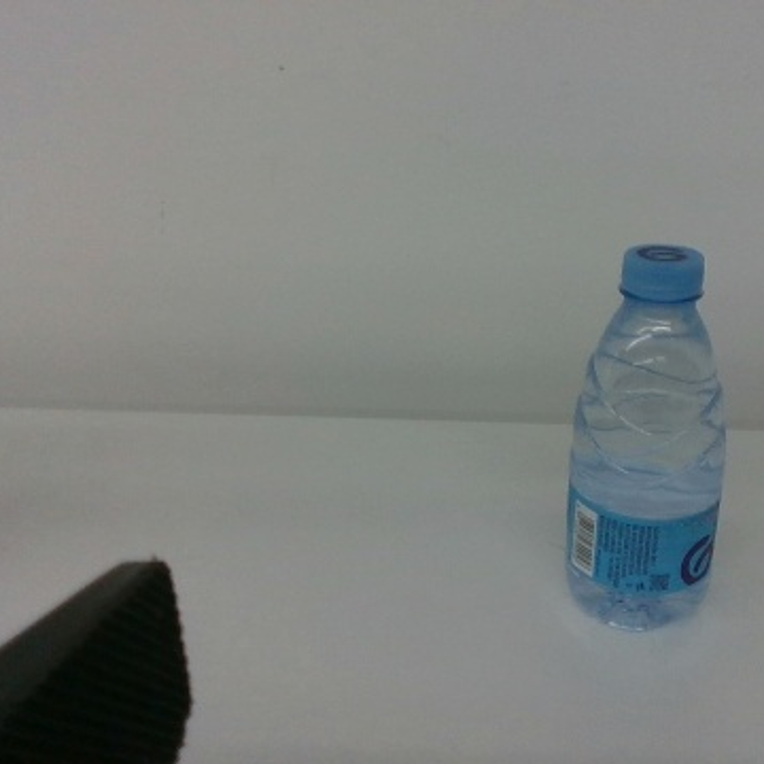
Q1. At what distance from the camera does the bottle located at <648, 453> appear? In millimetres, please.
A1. Approximately 370 mm.

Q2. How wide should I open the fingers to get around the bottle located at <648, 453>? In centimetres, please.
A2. Just about 6.0 cm.

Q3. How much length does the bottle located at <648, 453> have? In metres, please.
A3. It comes to about 0.160 m.

